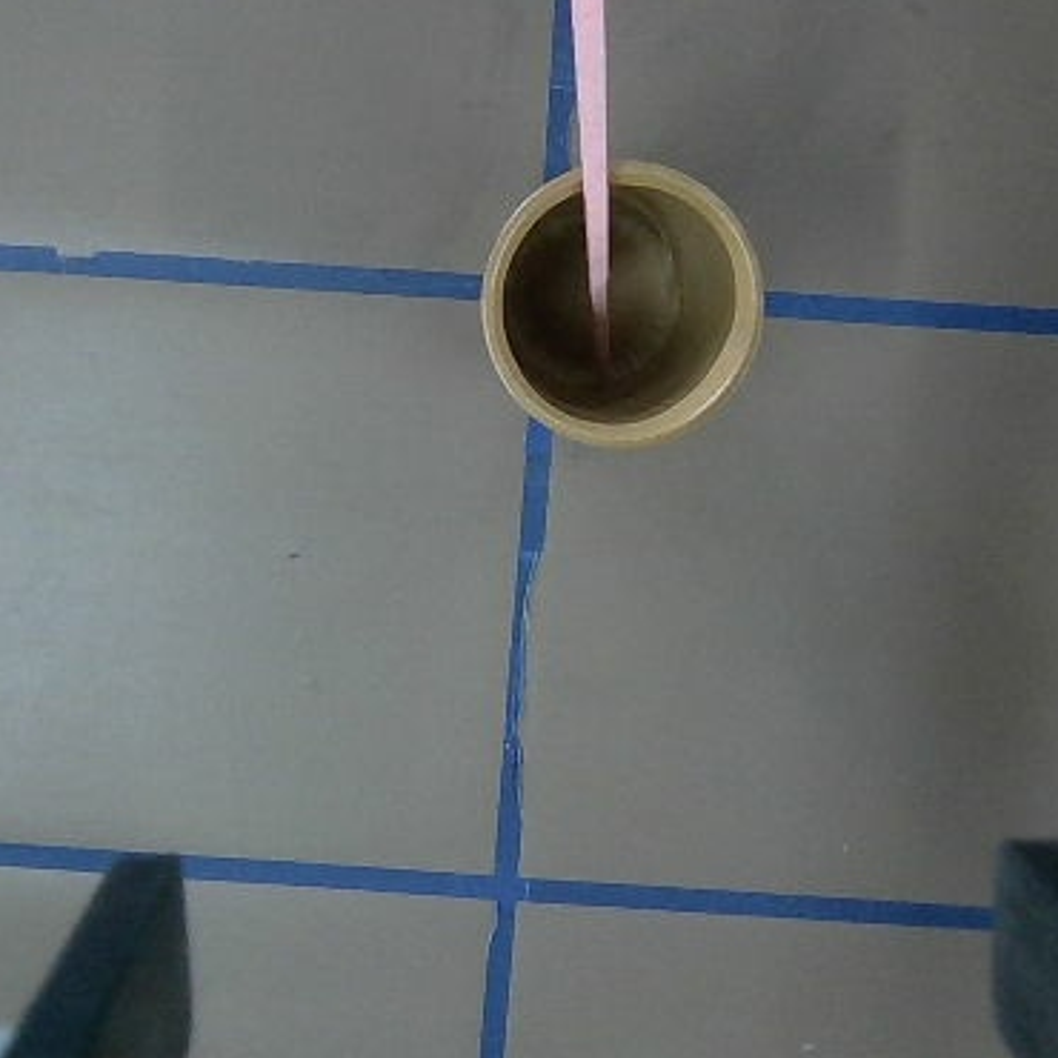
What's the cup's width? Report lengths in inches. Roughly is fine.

3 inches

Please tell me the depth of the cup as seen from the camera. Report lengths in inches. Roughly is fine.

20 inches

